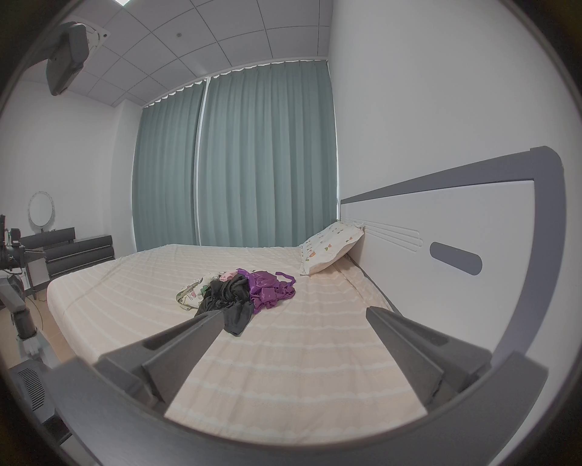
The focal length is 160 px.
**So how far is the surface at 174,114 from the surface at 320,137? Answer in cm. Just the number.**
232.2

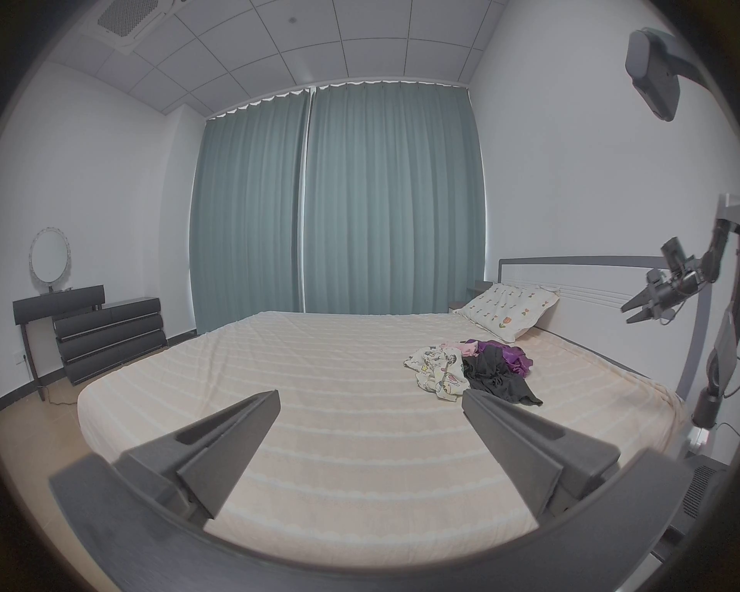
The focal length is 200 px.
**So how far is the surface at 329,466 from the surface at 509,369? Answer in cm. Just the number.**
62.4

